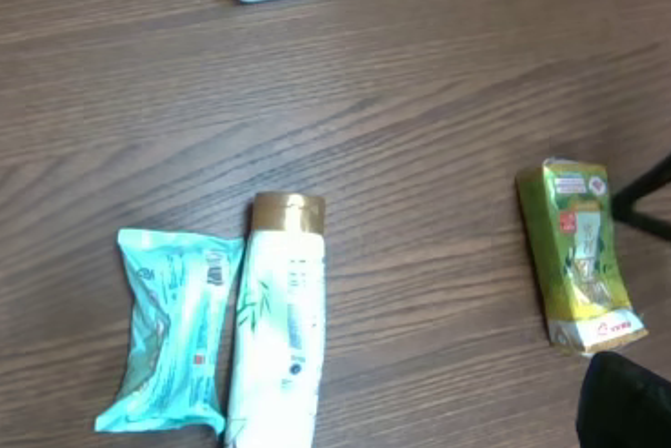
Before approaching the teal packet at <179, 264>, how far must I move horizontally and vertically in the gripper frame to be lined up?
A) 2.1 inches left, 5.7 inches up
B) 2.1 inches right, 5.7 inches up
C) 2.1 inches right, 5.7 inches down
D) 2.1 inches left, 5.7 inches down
D
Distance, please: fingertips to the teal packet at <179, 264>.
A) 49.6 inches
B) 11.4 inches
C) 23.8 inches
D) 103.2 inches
B
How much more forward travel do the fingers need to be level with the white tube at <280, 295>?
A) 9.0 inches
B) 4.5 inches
A
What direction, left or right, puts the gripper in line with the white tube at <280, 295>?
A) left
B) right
B
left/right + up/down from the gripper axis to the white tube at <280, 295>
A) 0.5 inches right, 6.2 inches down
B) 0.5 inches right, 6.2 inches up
A
